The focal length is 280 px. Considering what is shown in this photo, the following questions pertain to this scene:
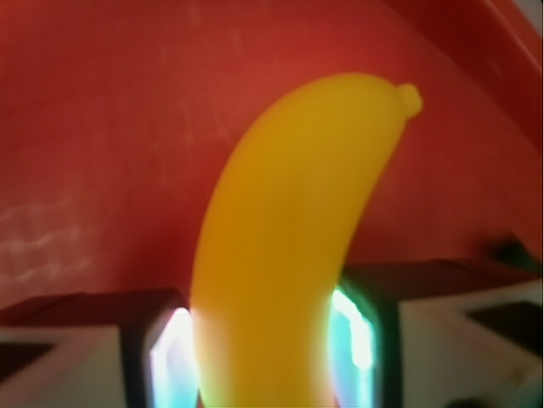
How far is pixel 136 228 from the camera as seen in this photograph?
0.084 m

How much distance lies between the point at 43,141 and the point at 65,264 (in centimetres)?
3.8

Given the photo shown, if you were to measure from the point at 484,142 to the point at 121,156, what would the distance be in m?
0.116

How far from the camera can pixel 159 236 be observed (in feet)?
0.277

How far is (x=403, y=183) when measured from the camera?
0.087 meters

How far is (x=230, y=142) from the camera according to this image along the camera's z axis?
8.3cm

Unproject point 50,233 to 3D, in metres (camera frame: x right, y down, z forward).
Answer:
(-0.064, 0.008, 0.083)

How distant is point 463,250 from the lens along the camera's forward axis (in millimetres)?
89

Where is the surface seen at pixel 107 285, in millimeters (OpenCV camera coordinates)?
(-47, 24, 85)

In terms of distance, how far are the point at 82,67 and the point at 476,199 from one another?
0.431ft

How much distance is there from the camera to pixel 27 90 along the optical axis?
0.259 feet

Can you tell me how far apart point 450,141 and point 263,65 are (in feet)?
0.209

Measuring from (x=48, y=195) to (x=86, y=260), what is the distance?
23 mm

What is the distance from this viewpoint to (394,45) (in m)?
0.083

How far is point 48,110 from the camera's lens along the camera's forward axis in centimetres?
8.0

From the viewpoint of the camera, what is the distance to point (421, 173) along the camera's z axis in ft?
0.284

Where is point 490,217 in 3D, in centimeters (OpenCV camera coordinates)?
(7.8, 0.3, 8.9)

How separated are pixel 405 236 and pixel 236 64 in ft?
0.245
